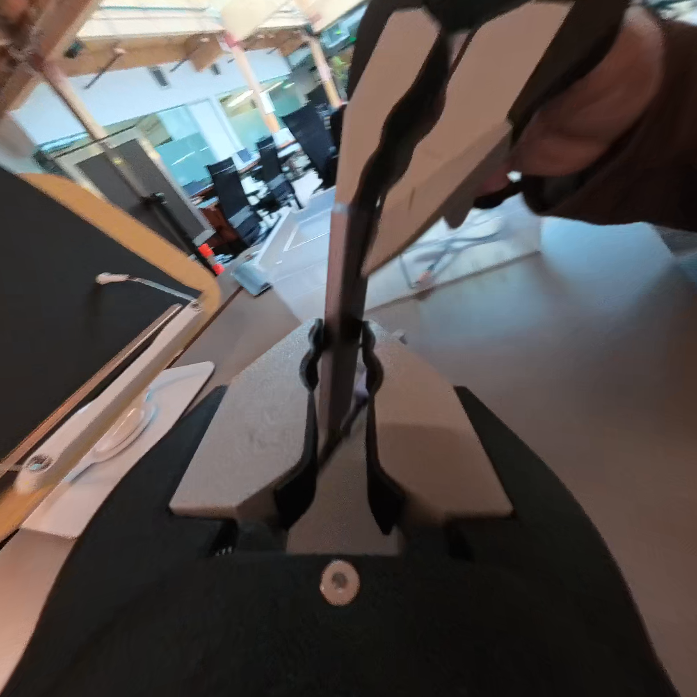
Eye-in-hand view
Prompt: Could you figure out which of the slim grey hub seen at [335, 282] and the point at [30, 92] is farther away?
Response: The point at [30, 92], I'd say.

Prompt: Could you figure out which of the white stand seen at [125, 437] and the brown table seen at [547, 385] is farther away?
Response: The white stand, I'd say.

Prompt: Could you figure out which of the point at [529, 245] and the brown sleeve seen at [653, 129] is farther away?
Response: The point at [529, 245], I'd say.

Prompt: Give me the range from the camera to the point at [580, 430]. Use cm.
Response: Looks like 18.7 centimetres.

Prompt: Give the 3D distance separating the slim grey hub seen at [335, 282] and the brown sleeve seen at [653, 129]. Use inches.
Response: They're about 8.1 inches apart.

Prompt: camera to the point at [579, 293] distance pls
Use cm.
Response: The camera is 26.8 centimetres from the point at [579, 293].

